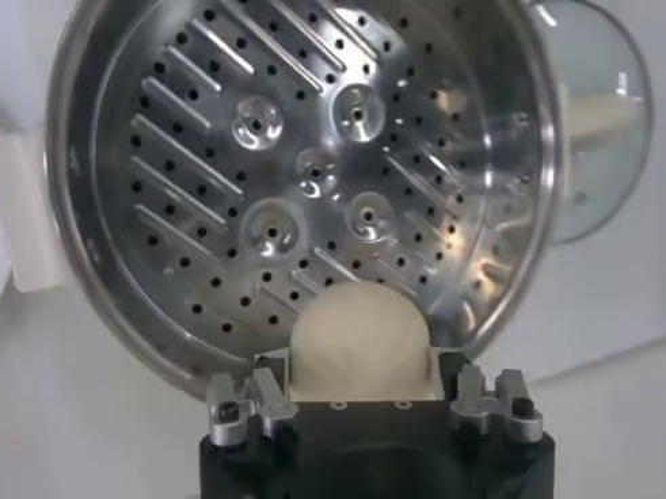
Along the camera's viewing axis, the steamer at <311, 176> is 32.1 centimeters out.
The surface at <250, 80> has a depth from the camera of 30.0 centimeters.
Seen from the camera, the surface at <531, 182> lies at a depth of 31.2 centimeters.
